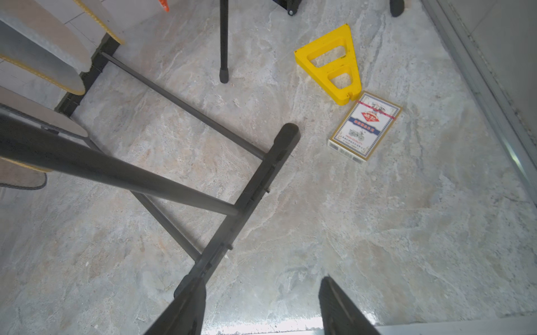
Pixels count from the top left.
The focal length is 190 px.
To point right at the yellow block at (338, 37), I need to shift 0.130 meters right and 0.144 meters up.
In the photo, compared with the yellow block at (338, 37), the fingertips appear lower.
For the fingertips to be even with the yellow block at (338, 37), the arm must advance 0.324 meters.
